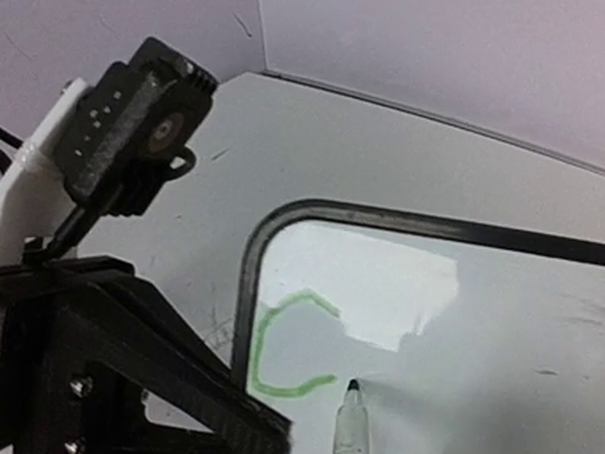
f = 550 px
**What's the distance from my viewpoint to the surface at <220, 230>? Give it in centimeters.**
48 cm

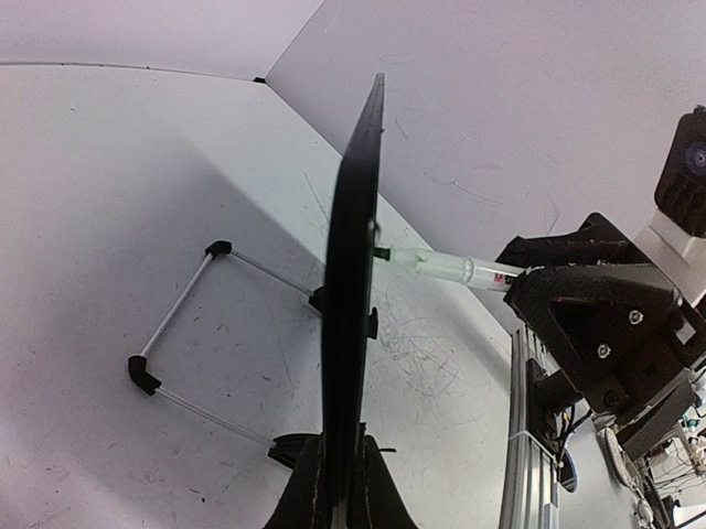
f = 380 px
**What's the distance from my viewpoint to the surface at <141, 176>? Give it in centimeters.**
31 cm

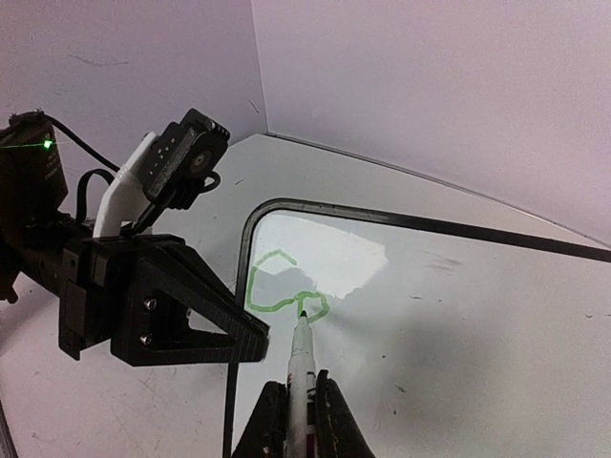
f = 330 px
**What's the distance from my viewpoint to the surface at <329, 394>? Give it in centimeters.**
8 cm

